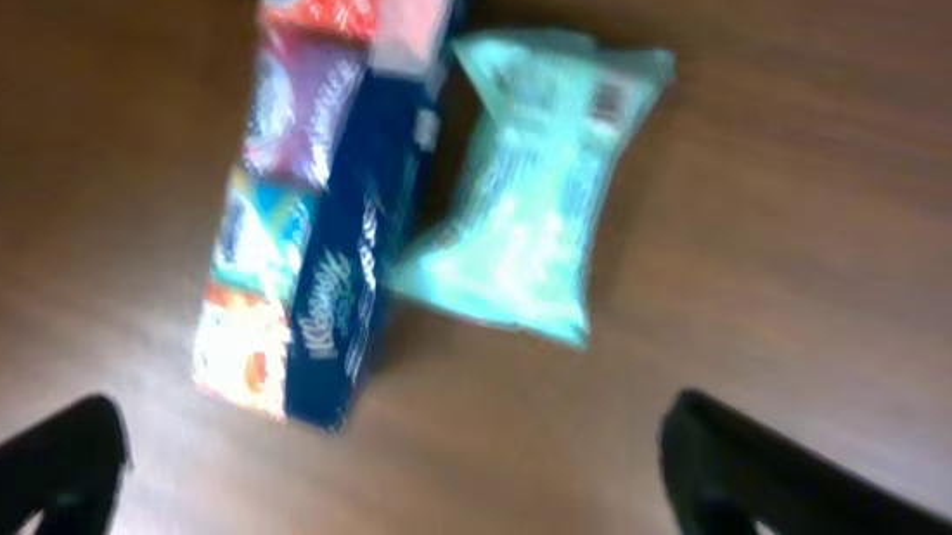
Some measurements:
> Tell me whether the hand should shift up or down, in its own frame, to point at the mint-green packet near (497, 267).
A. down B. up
A. down
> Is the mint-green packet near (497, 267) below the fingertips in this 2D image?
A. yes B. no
B. no
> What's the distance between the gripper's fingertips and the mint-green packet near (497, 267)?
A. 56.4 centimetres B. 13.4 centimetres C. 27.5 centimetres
B. 13.4 centimetres
